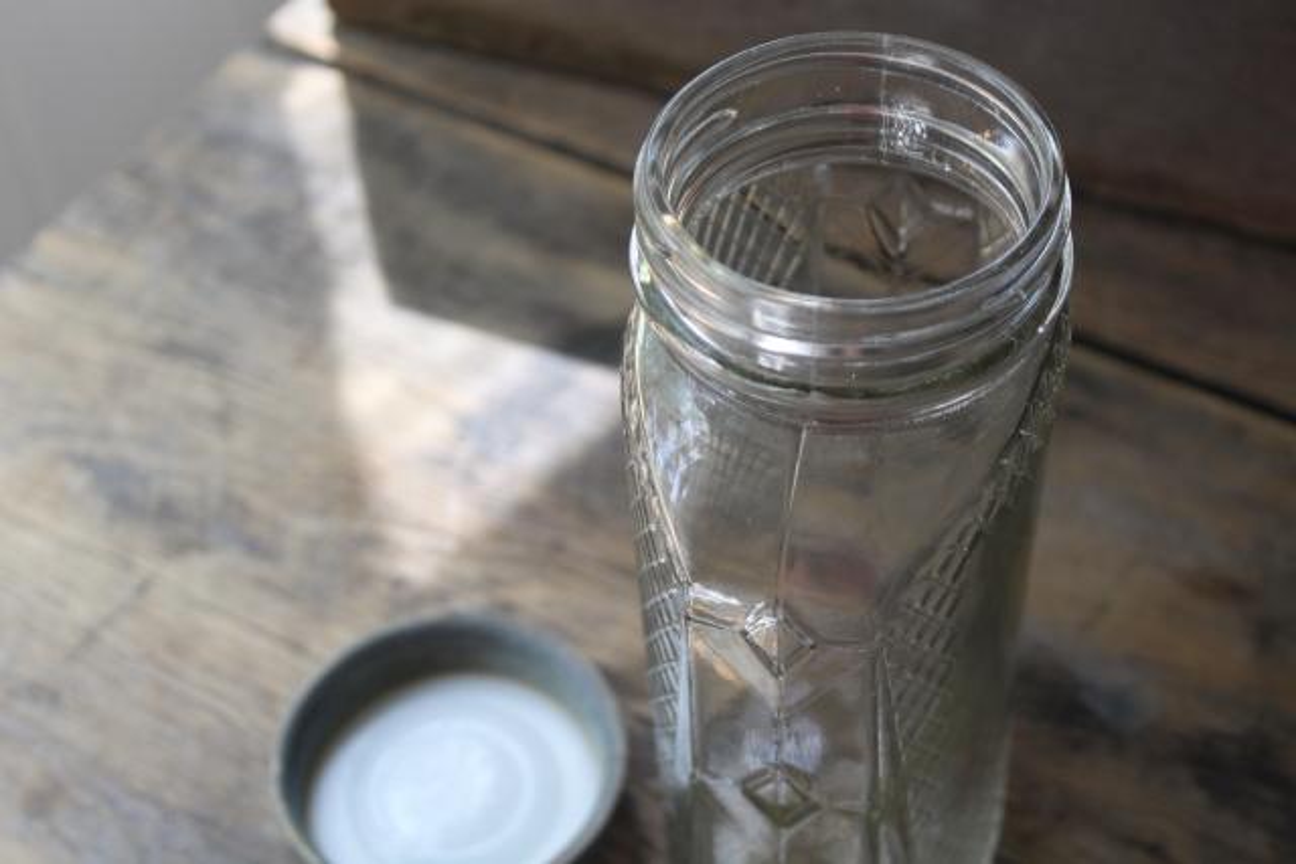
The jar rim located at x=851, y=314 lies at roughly 405 mm from the camera.
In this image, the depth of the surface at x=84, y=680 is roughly 564 mm.
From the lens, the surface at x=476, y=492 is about 589 mm away.
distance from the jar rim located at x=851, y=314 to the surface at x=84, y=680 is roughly 228 mm
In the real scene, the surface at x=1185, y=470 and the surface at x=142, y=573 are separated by 224 mm, point to point.
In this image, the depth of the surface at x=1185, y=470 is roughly 578 mm.
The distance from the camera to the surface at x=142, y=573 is 581 mm.
